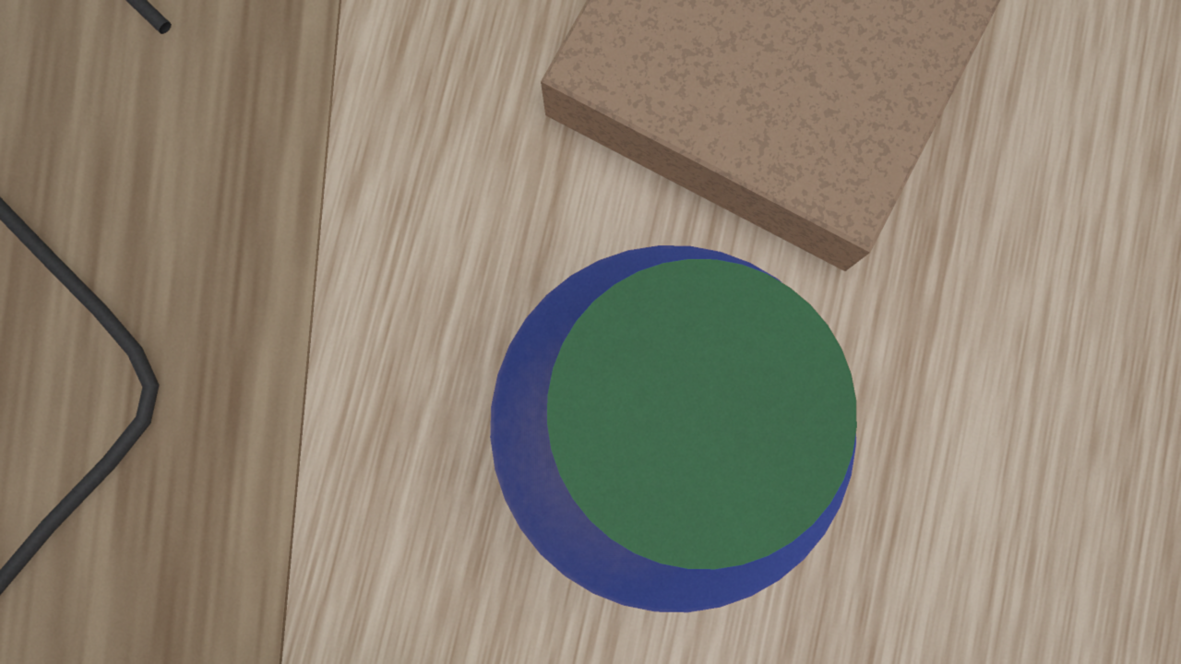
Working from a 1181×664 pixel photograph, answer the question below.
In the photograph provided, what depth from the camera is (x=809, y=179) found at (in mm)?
203

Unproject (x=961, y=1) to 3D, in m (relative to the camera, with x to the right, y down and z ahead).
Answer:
(0.075, -0.067, 0.207)

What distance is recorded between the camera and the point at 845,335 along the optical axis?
0.221 m

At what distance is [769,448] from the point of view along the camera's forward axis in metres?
0.098

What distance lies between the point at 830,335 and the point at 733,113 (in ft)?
0.372

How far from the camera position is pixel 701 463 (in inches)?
3.87

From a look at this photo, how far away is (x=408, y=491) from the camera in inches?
8.55

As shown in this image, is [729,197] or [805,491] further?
[729,197]

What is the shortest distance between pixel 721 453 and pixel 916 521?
13.3 cm

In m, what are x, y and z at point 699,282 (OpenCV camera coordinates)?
(0.011, -0.005, 0.100)

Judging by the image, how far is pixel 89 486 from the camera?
0.213 meters

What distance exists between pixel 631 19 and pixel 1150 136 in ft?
0.389

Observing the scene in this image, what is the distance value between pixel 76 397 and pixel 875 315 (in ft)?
0.564

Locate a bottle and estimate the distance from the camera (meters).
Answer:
(674, 428), 0.099 meters

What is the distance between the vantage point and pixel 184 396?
218mm

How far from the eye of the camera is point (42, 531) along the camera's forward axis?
0.211 m

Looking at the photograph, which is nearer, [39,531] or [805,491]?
[805,491]

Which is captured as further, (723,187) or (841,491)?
(723,187)
